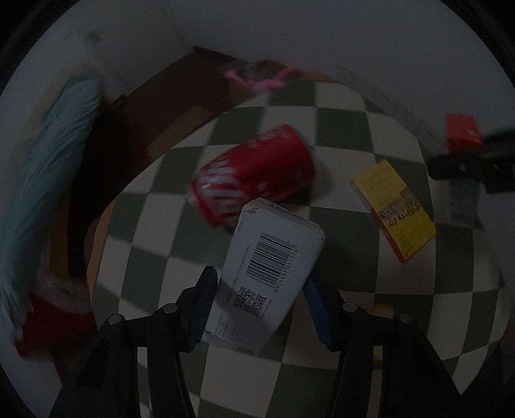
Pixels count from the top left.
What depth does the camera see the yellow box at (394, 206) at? Approx. 0.182 metres
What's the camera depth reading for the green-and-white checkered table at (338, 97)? Approx. 0.268 metres
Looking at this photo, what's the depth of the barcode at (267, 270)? Approx. 0.102 metres
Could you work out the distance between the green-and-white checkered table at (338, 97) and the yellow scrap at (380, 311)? Approx. 0.318 metres
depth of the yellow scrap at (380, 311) Approx. 0.157 metres
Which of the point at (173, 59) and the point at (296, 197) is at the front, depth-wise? The point at (296, 197)
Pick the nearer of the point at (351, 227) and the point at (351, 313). The point at (351, 313)
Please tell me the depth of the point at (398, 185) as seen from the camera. Approx. 0.188 metres
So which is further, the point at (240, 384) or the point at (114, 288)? The point at (114, 288)
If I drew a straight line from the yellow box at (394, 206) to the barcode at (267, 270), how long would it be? Approx. 0.170 metres
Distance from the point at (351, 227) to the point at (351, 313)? Approx. 0.139 metres
